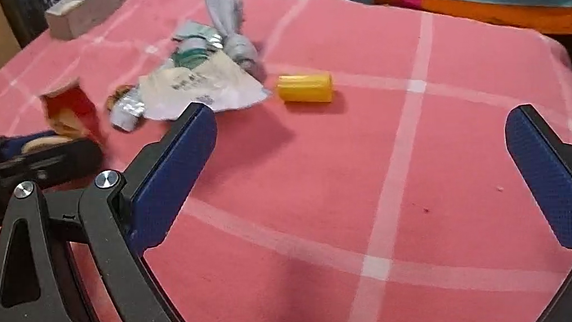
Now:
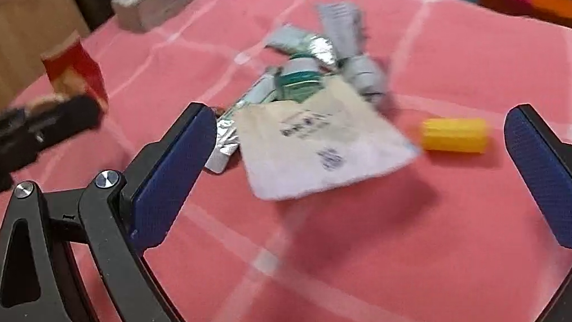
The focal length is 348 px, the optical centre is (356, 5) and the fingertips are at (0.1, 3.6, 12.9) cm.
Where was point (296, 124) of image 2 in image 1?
[182, 81]
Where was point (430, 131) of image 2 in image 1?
[283, 83]
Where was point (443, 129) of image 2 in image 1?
[293, 82]
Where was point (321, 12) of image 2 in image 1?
[208, 3]
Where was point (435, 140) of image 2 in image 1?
[288, 91]
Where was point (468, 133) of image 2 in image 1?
[314, 84]
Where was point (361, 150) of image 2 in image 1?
[228, 95]
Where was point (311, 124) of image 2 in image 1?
[194, 80]
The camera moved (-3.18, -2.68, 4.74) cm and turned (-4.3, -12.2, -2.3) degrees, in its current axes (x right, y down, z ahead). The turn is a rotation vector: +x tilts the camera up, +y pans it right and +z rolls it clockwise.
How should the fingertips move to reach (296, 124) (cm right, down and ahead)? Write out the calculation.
Same point in image 1: (182, 81)
Lens distortion: noticeable, but triangulation still works here
With the camera's turn undone = (182, 81) rotated by (4.3, 12.2, 2.3) degrees = (266, 44)
Disparity in y = 44 - 124 = -80 px
Pixels from centre = 44 - 5 = 39 px
Depth = (focal length * move down - pixels from centre * move ahead) / disparity = (348 * (-2.68) - 39 * 4.74) / (-80) = (-932.64 - 184.86) / (-80) = -1117.5 / (-80) = 14.0 cm
Right of the camera ~ -2.5 cm
Down from the camera ~ 5.1 cm
From the fingertips = (right, down, depth) - fingertips = (-2.5, 5.1, 14.0) - (0.1, 3.6, 12.9) = (-2.6, 1.5, 1.1) cm
Between the fingers? maybe
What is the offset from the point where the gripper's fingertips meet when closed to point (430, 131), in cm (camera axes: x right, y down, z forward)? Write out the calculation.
Same point in image 1: (283, 83)
Lens distortion: small
With the camera's turn undone = (283, 83) rotated by (4.3, 12.2, 2.3) degrees = (356, 53)
Disparity in y = 53 - 131 = -78 px
Pixels from centre = 53 - 5 = 48 px
Depth = (focal length * move down - pixels from centre * move ahead) / disparity = (348 * (-2.68) - 48 * 4.74) / (-78) = (-932.64 - 227.52) / (-78) = -1160.16 / (-78) = 14.9 cm
Right of the camera ~ 3.4 cm
Down from the camera ~ 5.7 cm
From the fingertips = (right, down, depth) - fingertips = (3.4, 5.7, 14.9) - (0.1, 3.6, 12.9) = (3.3, 2.1, 2.0) cm
Between the fingers? no
